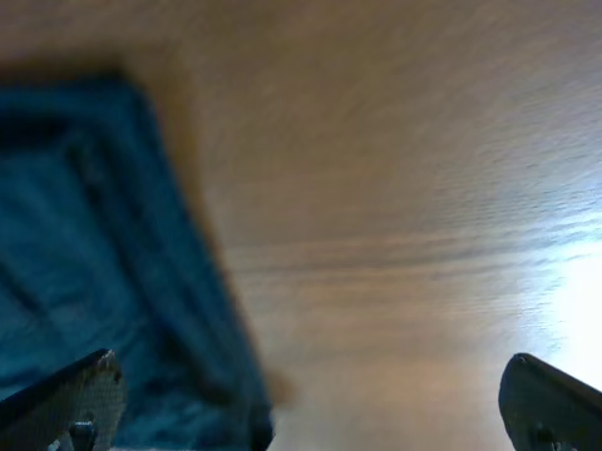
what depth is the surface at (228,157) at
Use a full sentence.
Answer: The image puts the surface at (228,157) at a depth of 22.6 centimeters.
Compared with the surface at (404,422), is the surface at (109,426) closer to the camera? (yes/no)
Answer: Yes.
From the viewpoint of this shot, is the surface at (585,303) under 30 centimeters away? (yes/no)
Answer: Yes.
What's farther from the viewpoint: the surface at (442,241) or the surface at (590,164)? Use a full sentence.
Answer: Comparing the surface at (590,164) and the surface at (442,241), the more distant object is the surface at (442,241).
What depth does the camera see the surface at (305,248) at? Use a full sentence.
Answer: The depth of the surface at (305,248) is 23.8 centimeters.
